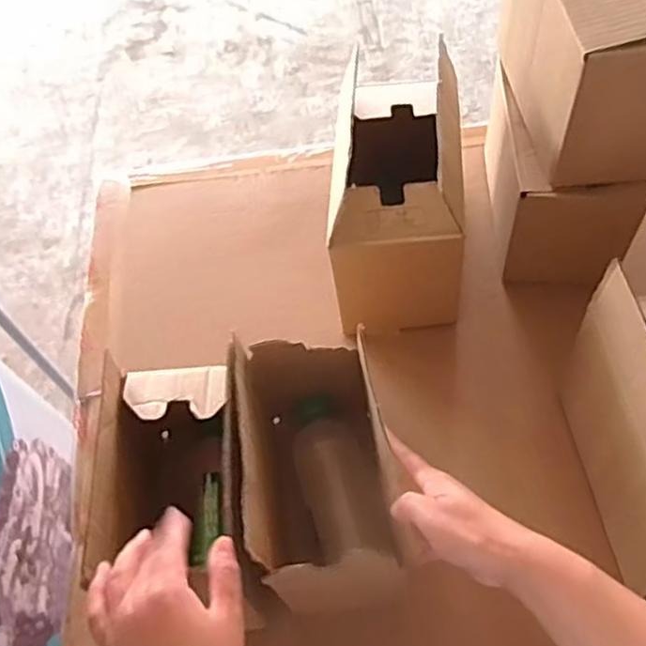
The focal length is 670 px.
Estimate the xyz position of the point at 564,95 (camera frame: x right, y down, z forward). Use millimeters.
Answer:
(219, -205, 593)

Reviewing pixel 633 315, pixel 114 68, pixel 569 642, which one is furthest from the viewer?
pixel 114 68

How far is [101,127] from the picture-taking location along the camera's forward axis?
2.297 meters

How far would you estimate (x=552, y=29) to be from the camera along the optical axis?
585 millimetres

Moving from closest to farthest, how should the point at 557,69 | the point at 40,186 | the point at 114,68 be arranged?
the point at 557,69 → the point at 40,186 → the point at 114,68

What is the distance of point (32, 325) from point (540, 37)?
61.30 inches

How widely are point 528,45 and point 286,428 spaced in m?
0.461

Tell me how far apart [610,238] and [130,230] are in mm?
590

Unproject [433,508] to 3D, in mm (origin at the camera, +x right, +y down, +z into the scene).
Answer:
(76, 127, 451)

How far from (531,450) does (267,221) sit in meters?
0.435

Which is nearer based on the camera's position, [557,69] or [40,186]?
[557,69]

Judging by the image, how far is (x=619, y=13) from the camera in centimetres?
54.5

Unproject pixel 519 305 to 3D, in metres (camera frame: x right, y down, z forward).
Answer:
(0.230, -0.020, 0.765)

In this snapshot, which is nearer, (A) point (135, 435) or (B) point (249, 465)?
(B) point (249, 465)

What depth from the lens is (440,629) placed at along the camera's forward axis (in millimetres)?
593

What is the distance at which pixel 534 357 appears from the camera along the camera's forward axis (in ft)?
2.399

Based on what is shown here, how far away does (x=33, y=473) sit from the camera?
117.4 centimetres

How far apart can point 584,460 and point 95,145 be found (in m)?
2.000

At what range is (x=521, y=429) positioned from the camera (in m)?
0.698

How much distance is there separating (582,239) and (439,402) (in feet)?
0.768

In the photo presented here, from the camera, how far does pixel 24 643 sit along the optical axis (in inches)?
43.18

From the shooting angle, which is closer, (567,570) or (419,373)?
(567,570)

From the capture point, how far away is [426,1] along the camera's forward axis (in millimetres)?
2547
